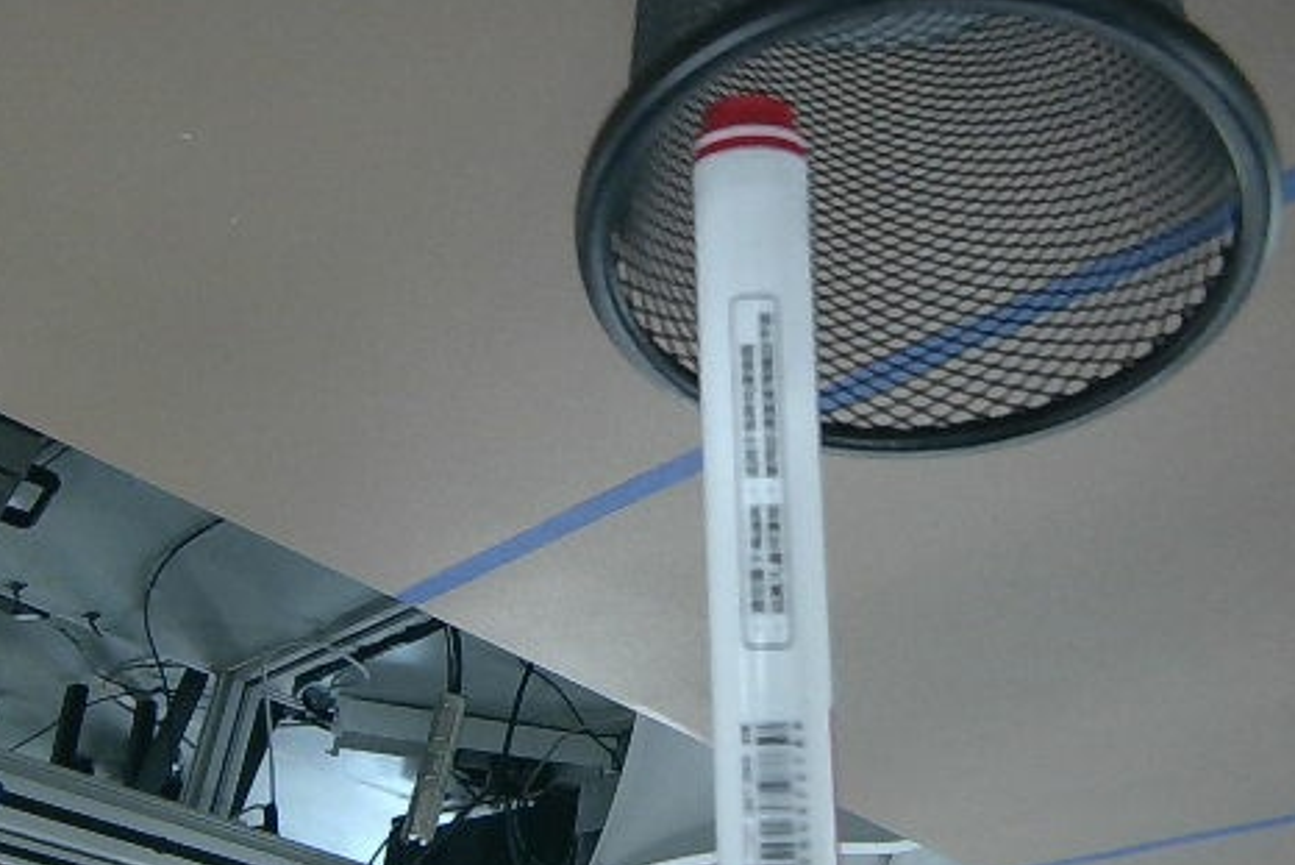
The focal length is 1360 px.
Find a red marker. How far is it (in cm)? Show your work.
Position in the image: (754, 535)
Opposite edges: (706, 569), (825, 564)
Span in pixels = √((825 - 706)² + (569 - 564)²) = 119 px
True span ≈ 1.2 cm
Distance from the camera = focal length · true span / span in pixels = 1360 · 1.2 / 119 = 13.7 cm
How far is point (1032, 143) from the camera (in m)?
0.206
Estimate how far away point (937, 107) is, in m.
0.215
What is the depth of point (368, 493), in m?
0.395
